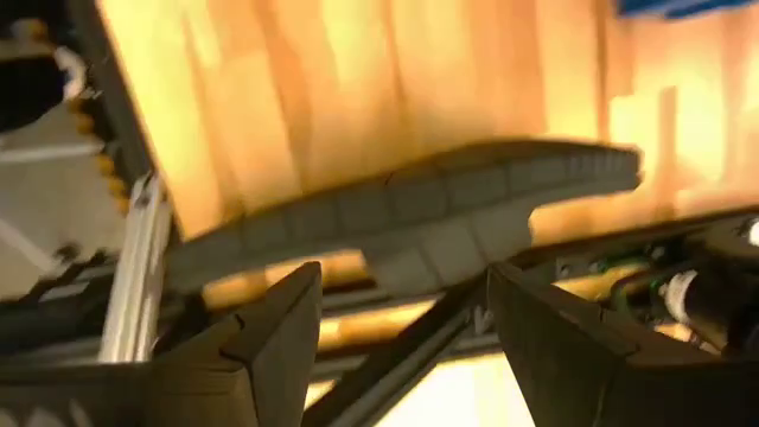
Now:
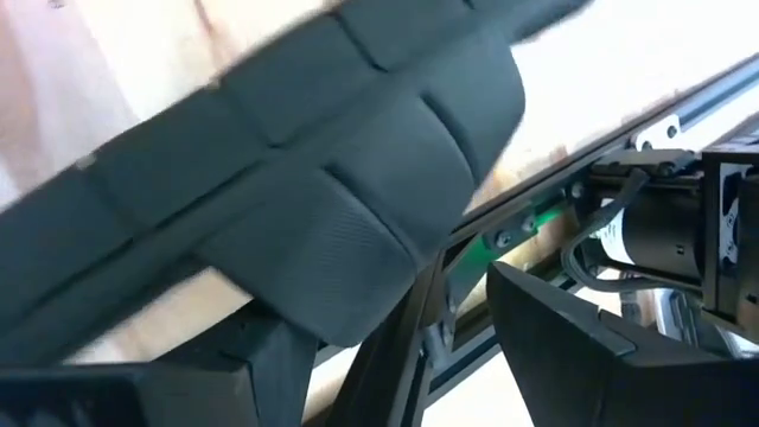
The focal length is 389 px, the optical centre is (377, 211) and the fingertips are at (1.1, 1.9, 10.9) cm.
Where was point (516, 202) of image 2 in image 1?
[592, 246]
